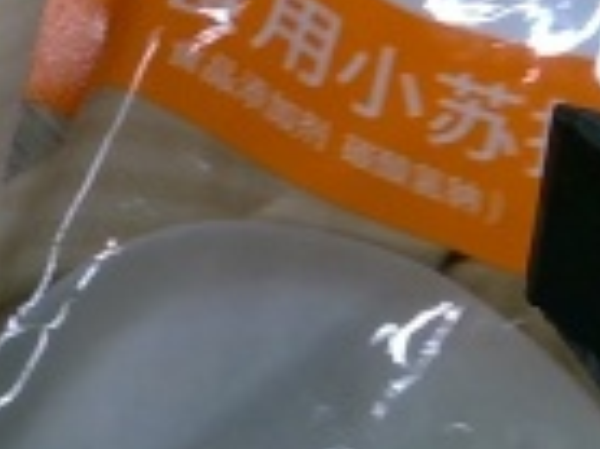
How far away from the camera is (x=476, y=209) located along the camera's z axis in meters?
0.139

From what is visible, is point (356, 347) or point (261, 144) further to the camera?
point (261, 144)

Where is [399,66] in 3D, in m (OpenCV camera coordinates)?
(0.015, -0.024, 0.143)

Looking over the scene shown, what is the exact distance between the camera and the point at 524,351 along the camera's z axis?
0.103 metres

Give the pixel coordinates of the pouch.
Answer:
(537, 127)

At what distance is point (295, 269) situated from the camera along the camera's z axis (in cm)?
9.8

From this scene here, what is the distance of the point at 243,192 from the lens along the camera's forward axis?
0.130 m

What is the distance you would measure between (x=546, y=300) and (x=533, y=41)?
0.059 m

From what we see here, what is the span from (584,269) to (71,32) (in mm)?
75

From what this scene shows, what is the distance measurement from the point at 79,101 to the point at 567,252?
0.067 metres

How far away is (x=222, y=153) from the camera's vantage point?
13.0 centimetres

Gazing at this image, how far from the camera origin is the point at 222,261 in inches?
3.74

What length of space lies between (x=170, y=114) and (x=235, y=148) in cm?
1.0

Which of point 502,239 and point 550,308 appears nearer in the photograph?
point 550,308

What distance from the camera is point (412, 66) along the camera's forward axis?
0.473ft

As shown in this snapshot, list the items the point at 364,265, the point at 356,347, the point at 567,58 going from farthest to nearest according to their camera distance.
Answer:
the point at 567,58, the point at 364,265, the point at 356,347

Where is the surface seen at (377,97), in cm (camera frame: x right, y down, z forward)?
(1.1, -1.9, 14.0)

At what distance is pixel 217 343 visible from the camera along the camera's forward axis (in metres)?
0.092
